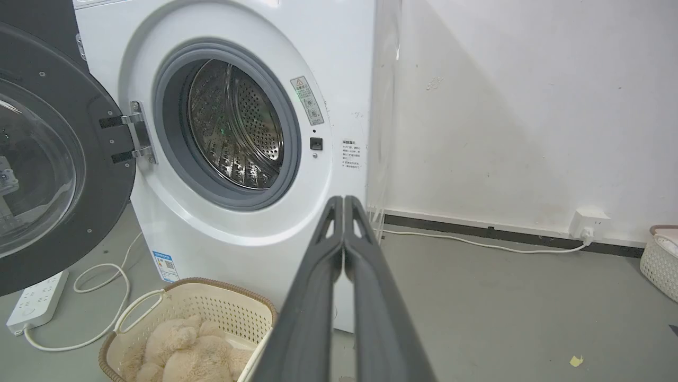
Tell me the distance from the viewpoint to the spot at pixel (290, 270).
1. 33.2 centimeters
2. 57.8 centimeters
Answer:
2
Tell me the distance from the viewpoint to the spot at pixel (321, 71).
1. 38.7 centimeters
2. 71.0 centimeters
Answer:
1
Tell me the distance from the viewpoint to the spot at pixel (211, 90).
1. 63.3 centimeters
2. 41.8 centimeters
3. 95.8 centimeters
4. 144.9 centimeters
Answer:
1
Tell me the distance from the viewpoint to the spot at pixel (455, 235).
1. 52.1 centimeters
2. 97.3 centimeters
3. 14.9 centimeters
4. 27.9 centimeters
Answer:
2
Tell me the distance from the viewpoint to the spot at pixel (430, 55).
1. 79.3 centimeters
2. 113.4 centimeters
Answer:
1
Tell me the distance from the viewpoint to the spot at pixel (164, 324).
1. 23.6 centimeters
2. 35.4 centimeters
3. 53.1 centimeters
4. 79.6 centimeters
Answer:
3
